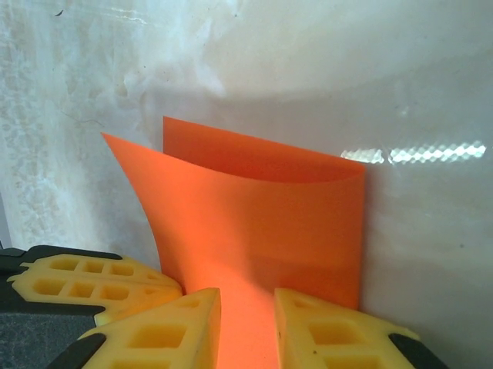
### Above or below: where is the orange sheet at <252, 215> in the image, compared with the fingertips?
Above.

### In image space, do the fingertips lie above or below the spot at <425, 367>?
Above.

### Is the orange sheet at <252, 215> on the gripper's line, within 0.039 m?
Yes.

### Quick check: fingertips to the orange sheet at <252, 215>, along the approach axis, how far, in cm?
~1.1 cm.

